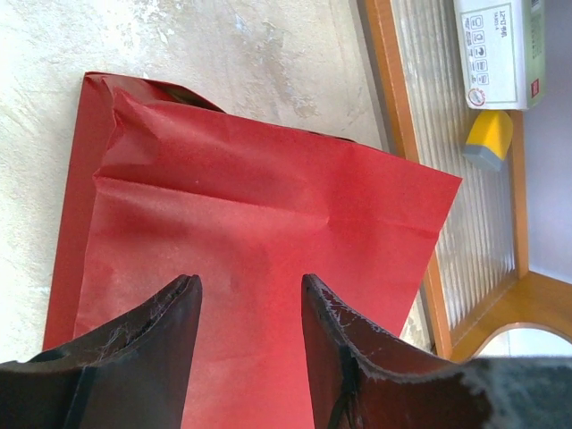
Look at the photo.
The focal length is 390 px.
Going 300mm along the direction the fingers point: short of the white box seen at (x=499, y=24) still?
A: Yes
B: No
B
Give the lateral move that would center the gripper on the red paper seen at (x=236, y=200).
Left 8mm.
Looking at the image, is the white box situated on the gripper's left or right?
A: right
B: left
A
how far ahead along the gripper direction is the red paper
A: 11mm
B: 44mm
C: 28mm
D: 18mm
B
